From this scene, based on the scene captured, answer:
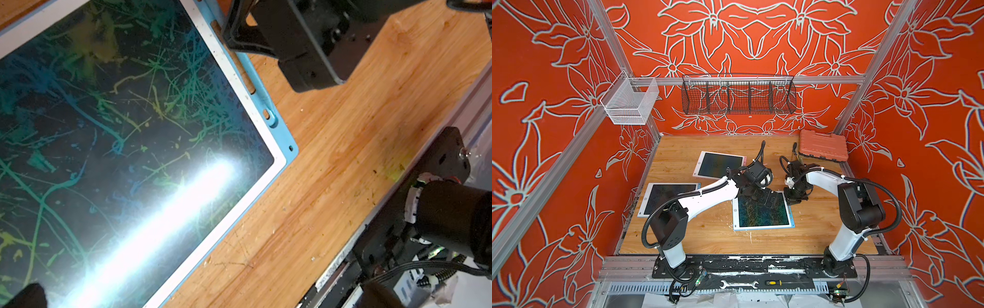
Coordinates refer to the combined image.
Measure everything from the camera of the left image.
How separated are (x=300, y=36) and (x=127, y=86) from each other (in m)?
0.112

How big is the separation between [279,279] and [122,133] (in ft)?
0.592

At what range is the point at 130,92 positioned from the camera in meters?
0.192

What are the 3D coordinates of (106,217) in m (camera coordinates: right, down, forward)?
(-0.090, 0.038, 0.194)

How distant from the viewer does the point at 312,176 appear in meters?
0.296

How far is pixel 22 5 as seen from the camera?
0.506 ft

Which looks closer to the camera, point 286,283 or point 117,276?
point 117,276

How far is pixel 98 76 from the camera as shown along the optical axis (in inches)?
7.04

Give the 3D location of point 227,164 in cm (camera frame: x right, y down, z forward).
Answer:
(-1.5, 0.7, 24.0)

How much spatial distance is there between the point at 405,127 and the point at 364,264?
0.142 meters

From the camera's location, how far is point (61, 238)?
180 mm

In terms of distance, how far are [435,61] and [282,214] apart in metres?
0.255

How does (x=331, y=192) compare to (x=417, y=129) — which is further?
(x=417, y=129)

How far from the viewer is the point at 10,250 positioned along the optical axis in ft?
0.543

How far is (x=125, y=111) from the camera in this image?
0.191 meters

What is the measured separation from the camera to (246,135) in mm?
246

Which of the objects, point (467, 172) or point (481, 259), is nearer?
point (481, 259)
